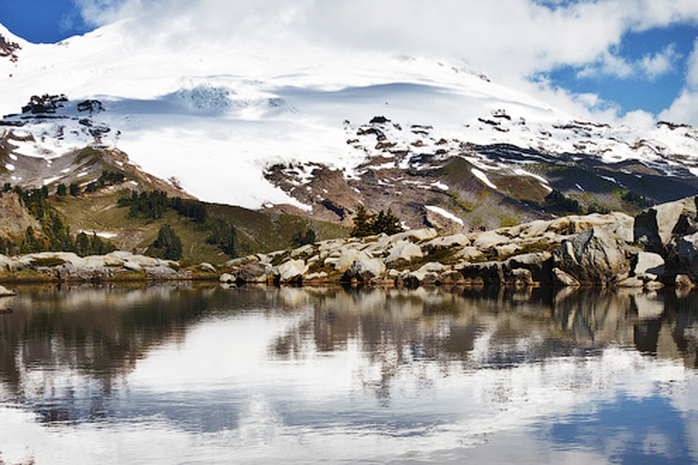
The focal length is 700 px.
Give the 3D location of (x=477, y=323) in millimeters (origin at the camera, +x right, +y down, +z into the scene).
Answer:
(10478, 7463, 55756)

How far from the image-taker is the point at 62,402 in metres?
27.5

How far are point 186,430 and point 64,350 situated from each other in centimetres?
2537

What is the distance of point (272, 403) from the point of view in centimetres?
2626

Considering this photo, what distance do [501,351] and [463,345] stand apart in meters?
3.45

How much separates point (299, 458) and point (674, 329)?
38270mm

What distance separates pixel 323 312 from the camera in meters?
74.4

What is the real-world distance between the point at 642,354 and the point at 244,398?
21380 millimetres

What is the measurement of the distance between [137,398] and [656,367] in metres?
22.9

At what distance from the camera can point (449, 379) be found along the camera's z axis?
97.4ft

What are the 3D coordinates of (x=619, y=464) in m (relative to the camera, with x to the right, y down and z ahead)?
(6.81, 5.83, 16.48)

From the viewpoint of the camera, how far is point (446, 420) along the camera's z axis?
22.1 metres

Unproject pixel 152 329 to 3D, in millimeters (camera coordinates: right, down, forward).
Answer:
(-15702, 8165, 59362)

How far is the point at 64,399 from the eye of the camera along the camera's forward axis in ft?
92.0

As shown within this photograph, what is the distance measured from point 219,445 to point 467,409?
28.0 feet

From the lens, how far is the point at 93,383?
31.5 meters

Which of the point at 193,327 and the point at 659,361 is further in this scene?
the point at 193,327

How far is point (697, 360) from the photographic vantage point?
1306 inches

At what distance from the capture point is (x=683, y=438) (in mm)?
18525
